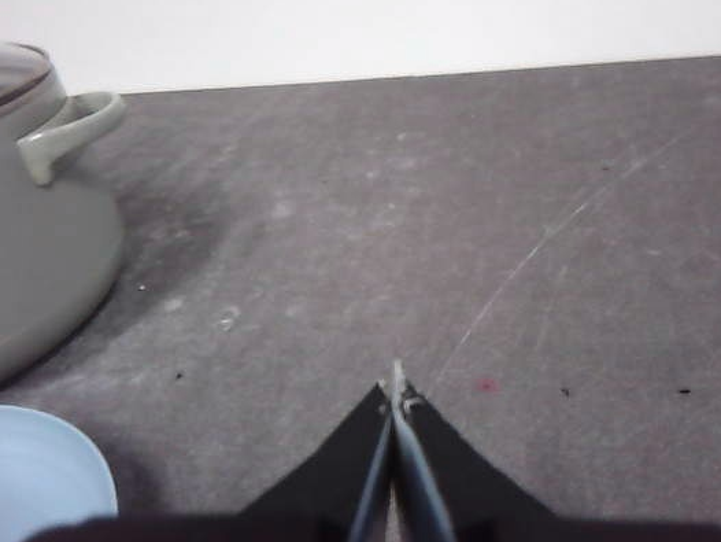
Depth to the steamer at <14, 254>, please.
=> approximately 31.0 cm
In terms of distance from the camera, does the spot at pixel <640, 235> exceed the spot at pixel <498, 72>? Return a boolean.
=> false
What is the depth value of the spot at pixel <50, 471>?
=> approximately 27.2 cm
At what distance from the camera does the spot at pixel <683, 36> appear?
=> approximately 65.6 cm
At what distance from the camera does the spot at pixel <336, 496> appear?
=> approximately 8.3 cm
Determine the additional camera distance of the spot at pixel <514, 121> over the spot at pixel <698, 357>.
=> approximately 28.3 cm
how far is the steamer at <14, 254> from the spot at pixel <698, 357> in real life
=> approximately 33.3 cm
